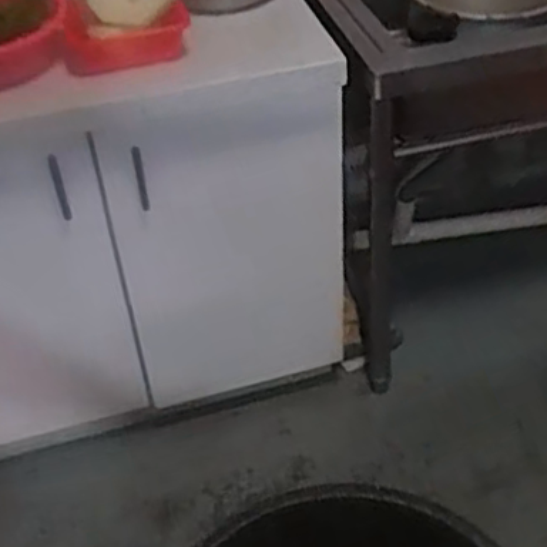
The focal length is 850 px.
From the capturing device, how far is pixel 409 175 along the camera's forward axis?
5.750 ft

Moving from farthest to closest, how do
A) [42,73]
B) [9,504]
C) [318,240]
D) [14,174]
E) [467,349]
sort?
[467,349]
[9,504]
[318,240]
[14,174]
[42,73]

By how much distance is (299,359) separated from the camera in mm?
1714

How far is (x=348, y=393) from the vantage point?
1.816 meters

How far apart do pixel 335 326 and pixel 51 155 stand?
2.193ft

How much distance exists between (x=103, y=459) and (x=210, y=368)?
30.6 cm

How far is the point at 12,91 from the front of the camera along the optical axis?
1.162 metres

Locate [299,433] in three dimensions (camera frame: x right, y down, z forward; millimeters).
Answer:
(55, 327, 1755)

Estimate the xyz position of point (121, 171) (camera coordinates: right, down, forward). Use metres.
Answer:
(-0.233, -0.157, 1.308)

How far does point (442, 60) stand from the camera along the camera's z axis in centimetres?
135.0

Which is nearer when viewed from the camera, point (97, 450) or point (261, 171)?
point (261, 171)

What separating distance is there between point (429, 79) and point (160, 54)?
1.468ft

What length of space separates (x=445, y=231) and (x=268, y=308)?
74.5 cm

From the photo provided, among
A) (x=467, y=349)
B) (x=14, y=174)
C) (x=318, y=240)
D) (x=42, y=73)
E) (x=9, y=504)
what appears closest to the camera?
(x=42, y=73)

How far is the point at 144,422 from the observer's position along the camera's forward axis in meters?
1.816

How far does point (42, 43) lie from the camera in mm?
1139

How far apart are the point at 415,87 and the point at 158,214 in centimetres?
47.8

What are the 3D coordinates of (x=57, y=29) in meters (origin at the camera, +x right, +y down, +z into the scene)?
(-0.297, -0.336, 1.163)

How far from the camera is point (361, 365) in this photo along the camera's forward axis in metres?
1.857

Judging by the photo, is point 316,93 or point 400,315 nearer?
point 316,93

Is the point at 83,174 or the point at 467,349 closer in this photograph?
the point at 83,174

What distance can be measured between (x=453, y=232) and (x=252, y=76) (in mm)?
1087

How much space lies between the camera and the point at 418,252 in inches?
80.43
